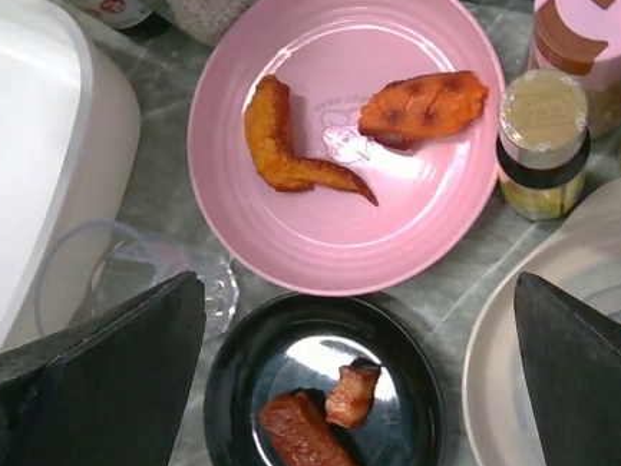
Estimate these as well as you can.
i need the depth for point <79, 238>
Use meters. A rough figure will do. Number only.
0.33
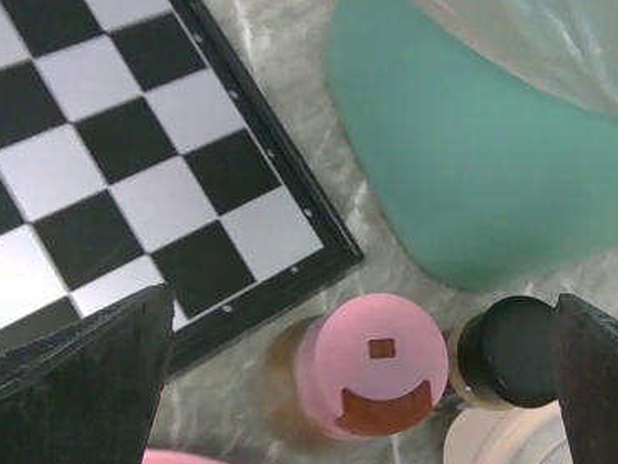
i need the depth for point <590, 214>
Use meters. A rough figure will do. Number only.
0.21
